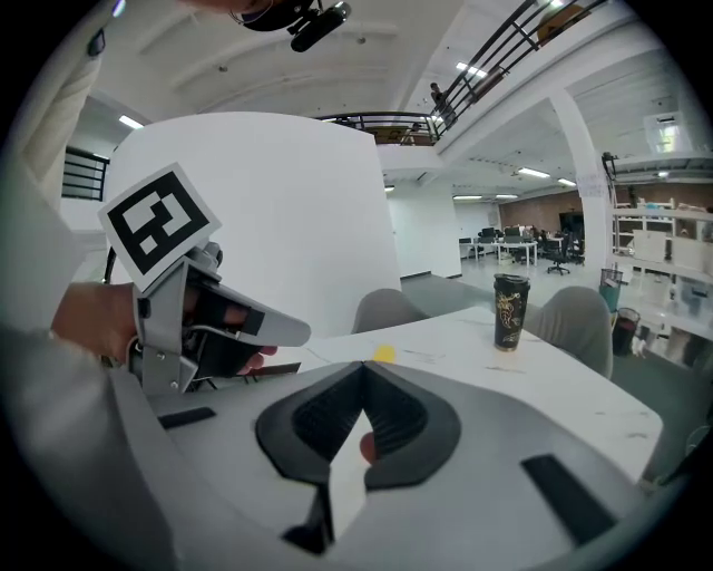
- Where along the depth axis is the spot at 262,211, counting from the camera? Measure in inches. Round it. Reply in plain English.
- The estimated depth of the spot at 262,211 from the camera is 46 inches.
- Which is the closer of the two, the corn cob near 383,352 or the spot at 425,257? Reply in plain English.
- From the camera's viewpoint, the closer of the corn cob near 383,352 and the spot at 425,257 is the corn cob near 383,352.
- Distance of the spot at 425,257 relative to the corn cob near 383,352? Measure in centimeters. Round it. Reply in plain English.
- The distance separating the corn cob near 383,352 and the spot at 425,257 is roughly 440 centimeters.
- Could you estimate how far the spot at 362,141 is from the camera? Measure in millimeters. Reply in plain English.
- In camera coordinates, the spot at 362,141 has a depth of 1226 millimeters.
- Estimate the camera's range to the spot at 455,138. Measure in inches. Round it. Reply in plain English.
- From the lens, the spot at 455,138 is about 83 inches away.
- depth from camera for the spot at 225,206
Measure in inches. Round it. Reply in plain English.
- The spot at 225,206 is at a depth of 43 inches.
